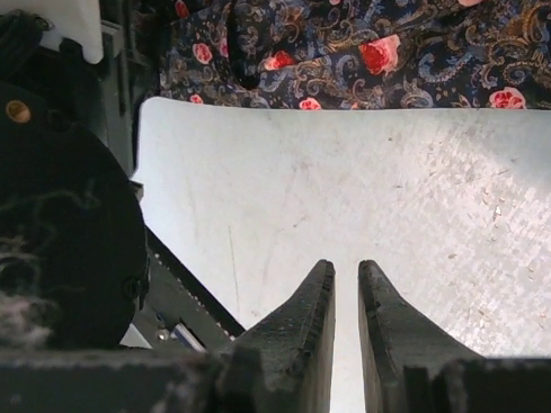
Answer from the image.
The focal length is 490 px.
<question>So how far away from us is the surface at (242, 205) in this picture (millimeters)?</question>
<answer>284 mm</answer>
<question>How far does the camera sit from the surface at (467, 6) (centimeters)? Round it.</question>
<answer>14 cm</answer>
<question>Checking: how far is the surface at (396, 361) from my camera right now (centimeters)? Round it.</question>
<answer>7 cm</answer>
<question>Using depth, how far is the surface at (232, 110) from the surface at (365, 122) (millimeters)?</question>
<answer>88 mm</answer>
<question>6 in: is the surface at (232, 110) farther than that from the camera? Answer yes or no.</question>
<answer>Yes</answer>
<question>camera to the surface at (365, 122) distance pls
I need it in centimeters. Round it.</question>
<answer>20 cm</answer>
